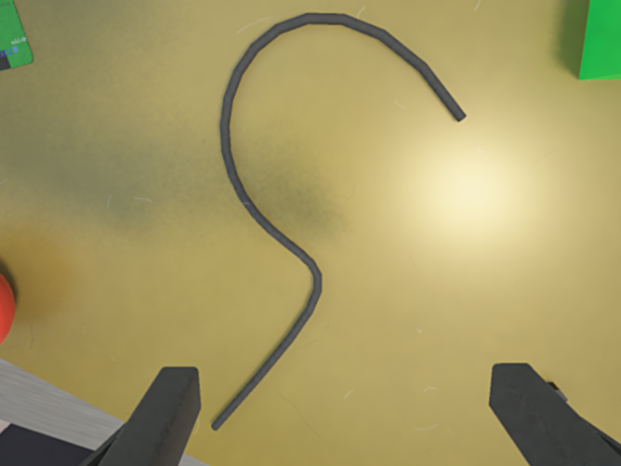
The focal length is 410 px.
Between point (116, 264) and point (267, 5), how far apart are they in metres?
0.170

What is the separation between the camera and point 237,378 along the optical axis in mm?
267

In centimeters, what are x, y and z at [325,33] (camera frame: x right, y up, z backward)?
(0.8, 10.3, -21.2)

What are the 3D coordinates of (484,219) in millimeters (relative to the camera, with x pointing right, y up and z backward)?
(100, 7, -236)

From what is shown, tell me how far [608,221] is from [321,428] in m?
0.216

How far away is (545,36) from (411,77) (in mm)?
70

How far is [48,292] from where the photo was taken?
255 mm

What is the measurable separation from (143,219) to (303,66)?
0.125m

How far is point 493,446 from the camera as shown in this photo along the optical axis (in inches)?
10.86

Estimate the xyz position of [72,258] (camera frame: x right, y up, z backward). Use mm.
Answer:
(-143, -15, -248)

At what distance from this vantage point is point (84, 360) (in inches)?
10.49

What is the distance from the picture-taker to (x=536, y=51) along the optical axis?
0.696ft

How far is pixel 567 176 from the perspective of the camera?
0.228m

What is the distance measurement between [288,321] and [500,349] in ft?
0.437

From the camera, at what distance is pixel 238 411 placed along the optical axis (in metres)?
0.274

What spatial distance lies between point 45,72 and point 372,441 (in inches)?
11.70

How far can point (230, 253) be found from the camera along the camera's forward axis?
0.245m

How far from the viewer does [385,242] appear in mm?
241
